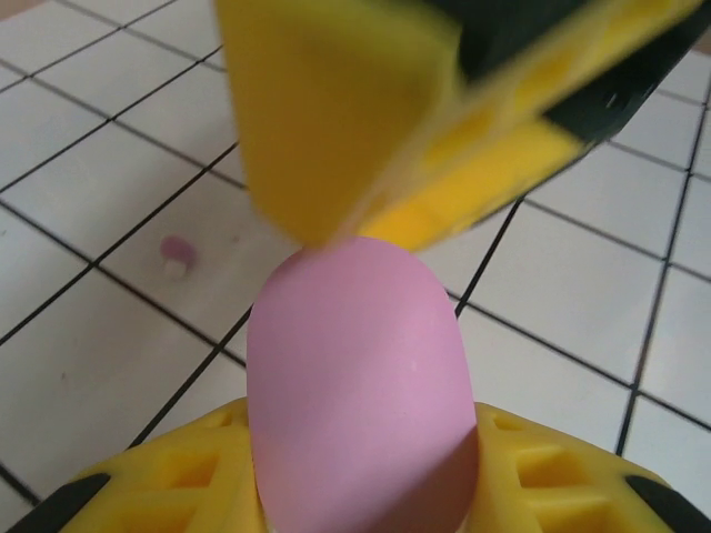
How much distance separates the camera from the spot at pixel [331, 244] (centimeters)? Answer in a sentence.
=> It's roughly 6.7 cm from the lens.
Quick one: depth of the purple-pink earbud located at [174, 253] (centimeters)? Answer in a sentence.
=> That's 25.7 cm.
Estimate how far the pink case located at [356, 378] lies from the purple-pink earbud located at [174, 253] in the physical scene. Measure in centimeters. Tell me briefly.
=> Around 21.2 cm, point to point.
